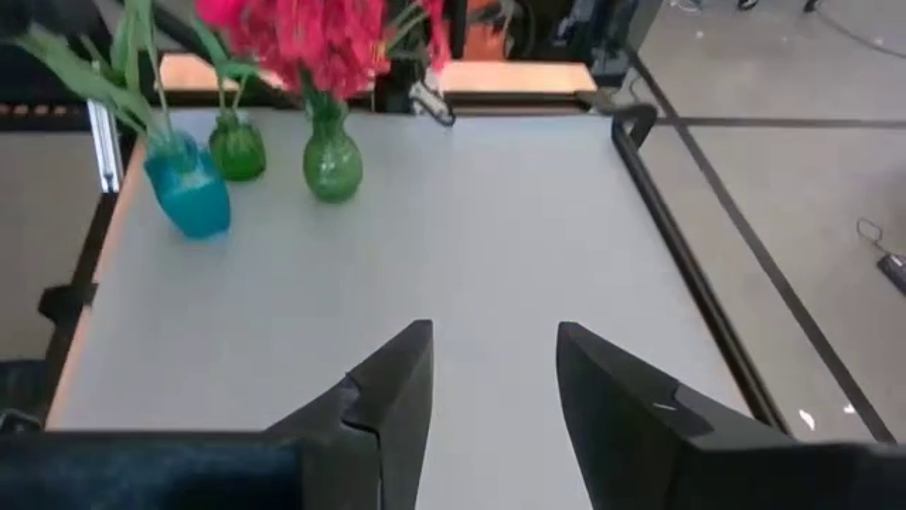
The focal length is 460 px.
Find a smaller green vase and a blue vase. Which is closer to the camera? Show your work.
Smaller green vase: at (237, 146), depth ≈ 57.7 cm
Blue vase: at (191, 194), depth ≈ 48.4 cm
Compare the depths: 48.4 < 57.7
Answer: blue vase
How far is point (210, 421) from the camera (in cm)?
43.5
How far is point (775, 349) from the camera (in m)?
1.607
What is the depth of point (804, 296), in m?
1.761
